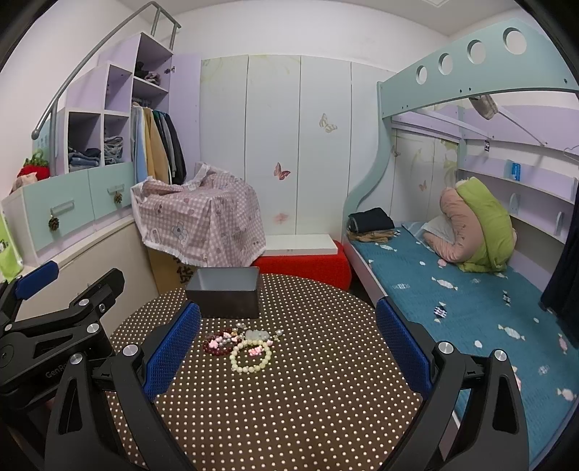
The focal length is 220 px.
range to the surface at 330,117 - 1.49 m
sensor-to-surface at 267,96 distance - 1.42 m
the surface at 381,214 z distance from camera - 1.55 m
